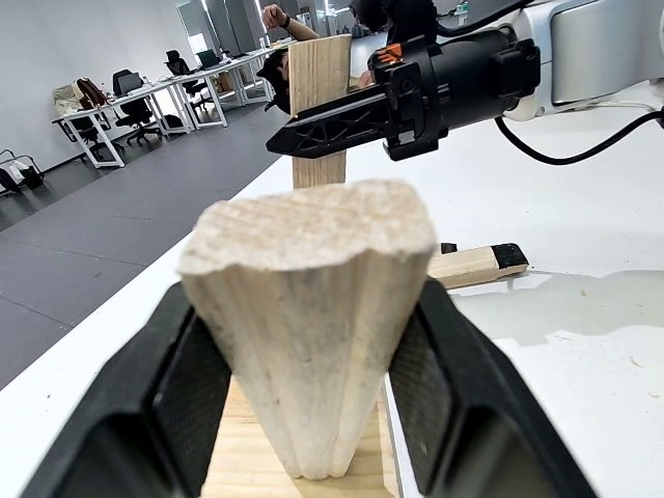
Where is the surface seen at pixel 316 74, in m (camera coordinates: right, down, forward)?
(-0.008, -0.116, 0.193)

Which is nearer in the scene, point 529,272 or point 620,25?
point 620,25

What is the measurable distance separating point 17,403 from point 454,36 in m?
0.50

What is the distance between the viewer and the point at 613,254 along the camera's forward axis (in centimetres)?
30.9

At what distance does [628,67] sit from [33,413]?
0.55 m

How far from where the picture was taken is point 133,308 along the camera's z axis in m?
0.40

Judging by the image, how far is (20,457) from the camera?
259 mm

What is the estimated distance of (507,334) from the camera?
0.859ft

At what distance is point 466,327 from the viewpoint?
64mm

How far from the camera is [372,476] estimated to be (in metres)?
0.15

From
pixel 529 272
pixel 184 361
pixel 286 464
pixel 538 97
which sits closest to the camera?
pixel 184 361

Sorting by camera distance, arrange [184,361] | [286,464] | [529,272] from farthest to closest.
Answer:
[529,272] > [286,464] > [184,361]

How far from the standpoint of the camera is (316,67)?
193mm

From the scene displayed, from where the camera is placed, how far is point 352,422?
0.11m

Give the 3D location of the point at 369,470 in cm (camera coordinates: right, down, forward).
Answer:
(2.0, 10.2, 15.4)

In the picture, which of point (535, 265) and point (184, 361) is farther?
point (535, 265)

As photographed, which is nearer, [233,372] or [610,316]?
[233,372]

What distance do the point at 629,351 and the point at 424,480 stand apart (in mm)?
259

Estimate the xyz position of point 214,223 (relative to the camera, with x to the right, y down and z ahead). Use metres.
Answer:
(-0.024, -0.008, 0.066)

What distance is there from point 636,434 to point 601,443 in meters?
0.02

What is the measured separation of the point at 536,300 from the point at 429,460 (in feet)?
0.91

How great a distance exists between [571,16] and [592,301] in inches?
8.53

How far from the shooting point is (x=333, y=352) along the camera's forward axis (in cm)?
7.2
